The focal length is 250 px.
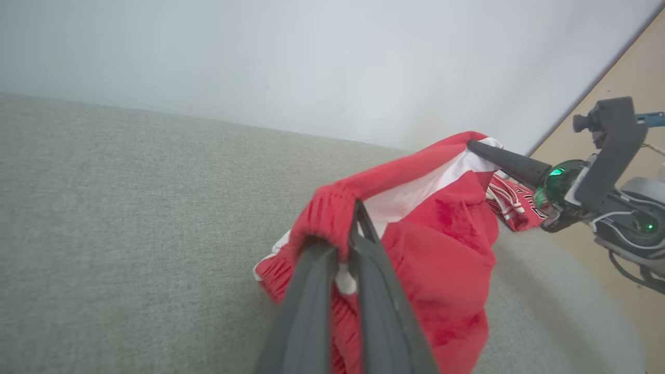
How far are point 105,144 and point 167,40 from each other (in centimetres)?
26.0

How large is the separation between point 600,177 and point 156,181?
338 millimetres

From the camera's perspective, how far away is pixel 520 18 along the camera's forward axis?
609 millimetres

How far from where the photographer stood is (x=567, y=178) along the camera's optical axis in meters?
0.213

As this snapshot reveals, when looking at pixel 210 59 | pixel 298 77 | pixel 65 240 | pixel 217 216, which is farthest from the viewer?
pixel 298 77

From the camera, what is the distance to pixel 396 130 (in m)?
0.695

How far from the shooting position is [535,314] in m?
0.283

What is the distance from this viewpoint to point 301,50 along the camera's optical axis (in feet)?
1.474

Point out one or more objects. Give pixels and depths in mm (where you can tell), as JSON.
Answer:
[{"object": "ribbed red band", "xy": [327, 213]}, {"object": "garment", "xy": [441, 249]}, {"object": "pale wall", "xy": [311, 62], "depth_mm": 471}, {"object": "tan floor", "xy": [639, 68]}]

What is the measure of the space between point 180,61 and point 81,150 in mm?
278

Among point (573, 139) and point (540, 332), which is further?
point (573, 139)

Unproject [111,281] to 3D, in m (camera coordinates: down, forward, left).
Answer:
(0.043, 0.122, 0.112)

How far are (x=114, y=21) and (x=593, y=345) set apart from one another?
752 millimetres

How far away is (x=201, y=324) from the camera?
0.415 feet

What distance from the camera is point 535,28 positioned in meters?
0.643

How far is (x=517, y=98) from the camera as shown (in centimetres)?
82.4

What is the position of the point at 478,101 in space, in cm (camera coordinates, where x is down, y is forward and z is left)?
(-29.3, 75.3, -44.5)

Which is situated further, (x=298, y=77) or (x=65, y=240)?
(x=298, y=77)
